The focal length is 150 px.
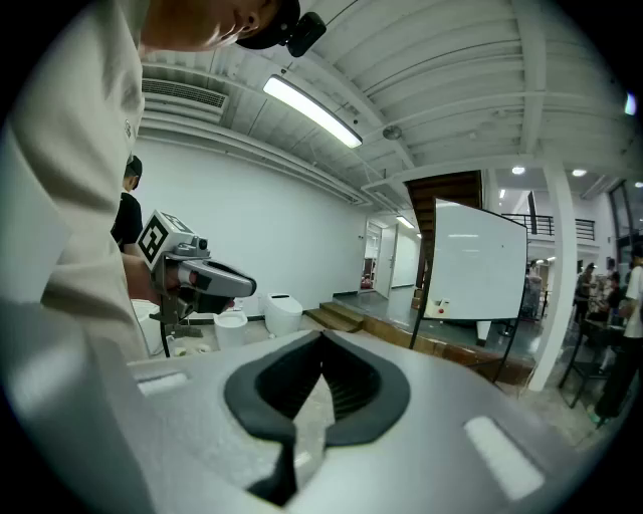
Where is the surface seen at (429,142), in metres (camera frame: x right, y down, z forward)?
(1.462, -1.579, 1.528)

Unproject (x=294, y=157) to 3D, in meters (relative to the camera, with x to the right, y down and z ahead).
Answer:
(-0.437, -1.538, 2.070)

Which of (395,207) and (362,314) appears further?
(395,207)

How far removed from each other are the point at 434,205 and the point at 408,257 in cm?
485.6

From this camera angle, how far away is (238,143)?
1.643m

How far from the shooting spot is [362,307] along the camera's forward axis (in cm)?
286.3

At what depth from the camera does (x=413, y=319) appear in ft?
7.607

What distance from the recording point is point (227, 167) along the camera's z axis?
1882 mm

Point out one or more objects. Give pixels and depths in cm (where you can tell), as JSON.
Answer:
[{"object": "eraser", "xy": [437, 304], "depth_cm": 86.0}, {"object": "whiteboard", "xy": [477, 264]}]

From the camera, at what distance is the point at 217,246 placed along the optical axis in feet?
6.288

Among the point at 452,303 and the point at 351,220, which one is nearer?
the point at 452,303

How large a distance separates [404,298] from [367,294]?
3.564ft

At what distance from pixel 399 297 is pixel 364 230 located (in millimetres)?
2166

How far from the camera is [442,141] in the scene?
55.64 inches

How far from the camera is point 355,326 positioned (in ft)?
7.849

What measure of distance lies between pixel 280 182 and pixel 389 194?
238.9 centimetres

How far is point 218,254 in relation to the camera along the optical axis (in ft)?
6.344

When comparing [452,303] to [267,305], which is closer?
[452,303]
